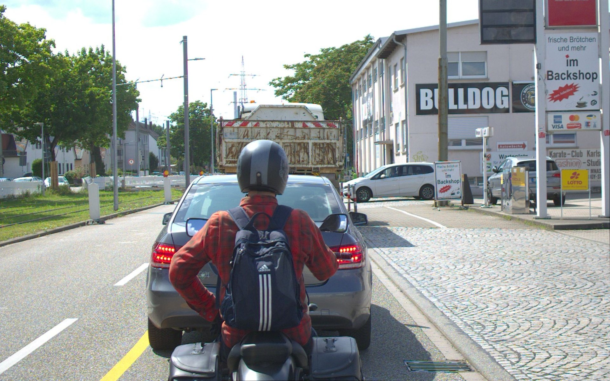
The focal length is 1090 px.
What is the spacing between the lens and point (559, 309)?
36.3 ft

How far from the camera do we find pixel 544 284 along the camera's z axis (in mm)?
13463

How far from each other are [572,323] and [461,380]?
2610 mm

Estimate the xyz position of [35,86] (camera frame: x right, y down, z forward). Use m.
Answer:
(-14.83, -5.51, 60.28)

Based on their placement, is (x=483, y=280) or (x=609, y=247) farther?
(x=609, y=247)

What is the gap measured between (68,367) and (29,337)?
167 centimetres

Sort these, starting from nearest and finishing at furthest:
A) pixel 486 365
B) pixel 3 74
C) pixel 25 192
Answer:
pixel 486 365, pixel 3 74, pixel 25 192

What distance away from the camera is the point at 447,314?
37.0 feet

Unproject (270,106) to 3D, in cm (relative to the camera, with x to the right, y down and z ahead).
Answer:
(-80, -198, 2702)

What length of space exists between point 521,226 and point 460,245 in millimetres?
4869

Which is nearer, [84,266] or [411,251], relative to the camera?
[84,266]

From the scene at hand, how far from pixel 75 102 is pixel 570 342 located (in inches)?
2640

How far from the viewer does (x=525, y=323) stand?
1038 centimetres

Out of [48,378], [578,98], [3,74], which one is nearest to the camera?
[48,378]

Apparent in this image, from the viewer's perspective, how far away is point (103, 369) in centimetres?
841

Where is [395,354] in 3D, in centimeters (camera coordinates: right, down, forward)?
(77, 139, 906)

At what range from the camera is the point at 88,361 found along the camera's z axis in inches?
343

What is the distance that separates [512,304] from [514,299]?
57 cm

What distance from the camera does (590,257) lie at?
16630mm

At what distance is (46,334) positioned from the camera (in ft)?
33.1

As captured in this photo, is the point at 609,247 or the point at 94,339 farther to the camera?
the point at 609,247

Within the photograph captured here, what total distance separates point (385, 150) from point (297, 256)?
63.5 metres

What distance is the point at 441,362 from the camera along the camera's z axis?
8844 millimetres
